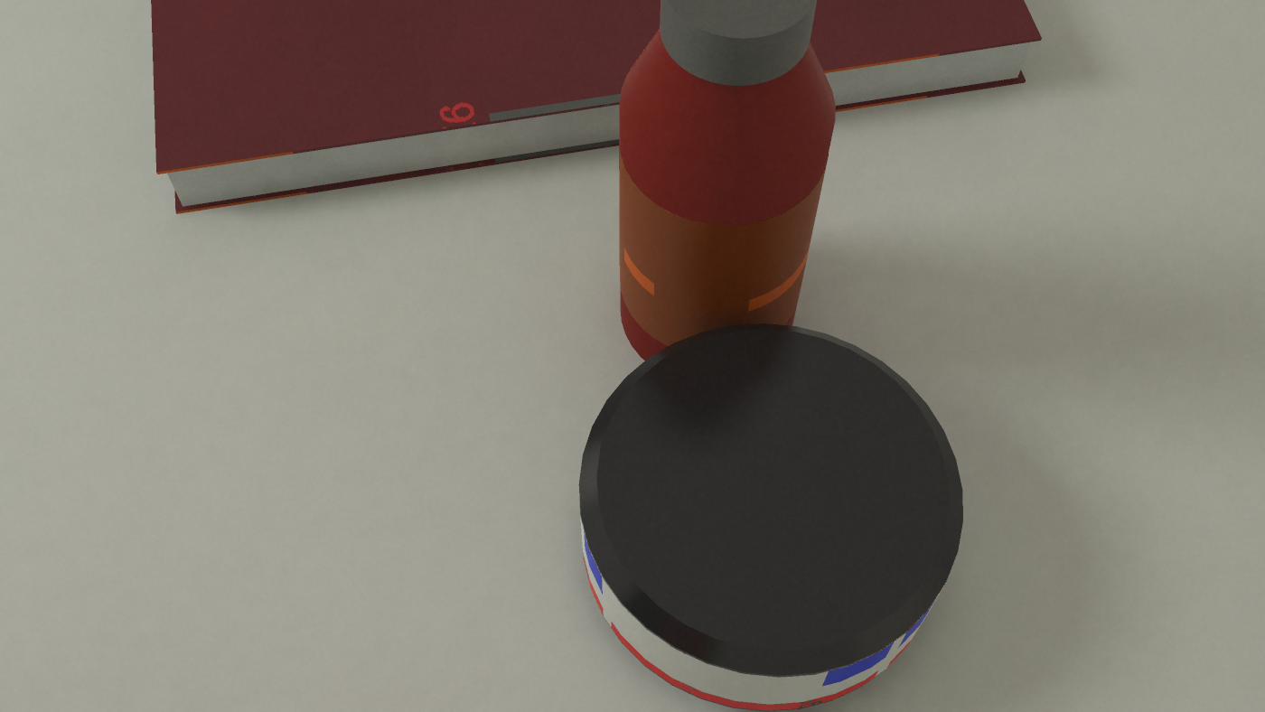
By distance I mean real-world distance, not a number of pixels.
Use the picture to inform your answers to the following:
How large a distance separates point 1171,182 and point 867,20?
9.7cm

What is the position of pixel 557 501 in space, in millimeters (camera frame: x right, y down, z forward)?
(-18, 36, 331)

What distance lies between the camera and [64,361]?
1.147ft

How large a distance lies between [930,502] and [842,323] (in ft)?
0.25

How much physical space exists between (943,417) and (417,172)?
15.9cm

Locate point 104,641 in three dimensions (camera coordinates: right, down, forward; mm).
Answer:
(-122, 66, 312)

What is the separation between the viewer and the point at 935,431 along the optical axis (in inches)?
11.91

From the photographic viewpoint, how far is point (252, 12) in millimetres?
386

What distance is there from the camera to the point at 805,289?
0.36 metres

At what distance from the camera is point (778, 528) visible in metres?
0.29

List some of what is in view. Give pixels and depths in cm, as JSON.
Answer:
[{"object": "bottle", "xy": [719, 168], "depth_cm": 27.3}]

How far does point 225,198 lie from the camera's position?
0.37 metres

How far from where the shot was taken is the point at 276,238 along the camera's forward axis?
14.54 inches

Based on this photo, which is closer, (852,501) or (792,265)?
(852,501)

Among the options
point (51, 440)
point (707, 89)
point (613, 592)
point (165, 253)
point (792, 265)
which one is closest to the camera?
point (707, 89)

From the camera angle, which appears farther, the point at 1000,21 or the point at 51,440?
the point at 1000,21

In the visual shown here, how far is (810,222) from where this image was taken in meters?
0.31

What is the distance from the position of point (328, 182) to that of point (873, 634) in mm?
198
